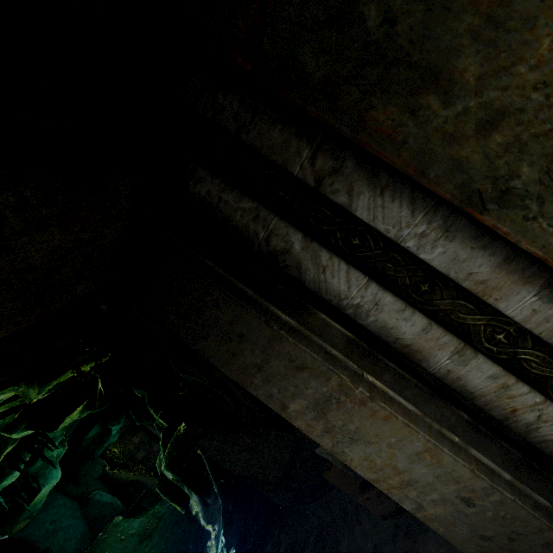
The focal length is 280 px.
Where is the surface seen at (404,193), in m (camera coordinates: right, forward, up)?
(0.46, 1.00, 0.30)

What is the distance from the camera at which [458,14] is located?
62 centimetres

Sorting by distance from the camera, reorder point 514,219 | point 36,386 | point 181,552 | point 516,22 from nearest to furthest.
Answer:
point 516,22 → point 514,219 → point 36,386 → point 181,552

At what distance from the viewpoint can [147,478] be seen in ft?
88.3

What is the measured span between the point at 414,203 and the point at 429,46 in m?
0.47

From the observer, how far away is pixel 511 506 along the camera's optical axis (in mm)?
1201

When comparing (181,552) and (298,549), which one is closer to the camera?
(298,549)

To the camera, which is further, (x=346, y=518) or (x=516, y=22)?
(x=346, y=518)

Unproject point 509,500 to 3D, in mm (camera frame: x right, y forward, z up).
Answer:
(1004, 1192, -967)

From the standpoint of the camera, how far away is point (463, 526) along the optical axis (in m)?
1.34

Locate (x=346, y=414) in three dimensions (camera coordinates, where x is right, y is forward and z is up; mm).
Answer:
(339, 1332, -664)

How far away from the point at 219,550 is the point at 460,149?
11192 millimetres

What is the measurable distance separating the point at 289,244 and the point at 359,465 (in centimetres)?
120

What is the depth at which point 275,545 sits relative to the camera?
16.4ft

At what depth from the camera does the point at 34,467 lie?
47.8 ft

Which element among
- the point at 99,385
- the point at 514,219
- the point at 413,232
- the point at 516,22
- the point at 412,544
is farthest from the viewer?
the point at 99,385

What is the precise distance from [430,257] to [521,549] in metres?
1.45

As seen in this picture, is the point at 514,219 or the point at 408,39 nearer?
the point at 408,39

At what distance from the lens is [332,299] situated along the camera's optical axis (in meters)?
1.27

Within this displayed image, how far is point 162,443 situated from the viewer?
1418 cm

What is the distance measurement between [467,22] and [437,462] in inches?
62.0

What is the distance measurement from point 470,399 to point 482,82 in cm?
121

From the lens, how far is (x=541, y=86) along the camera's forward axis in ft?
2.03
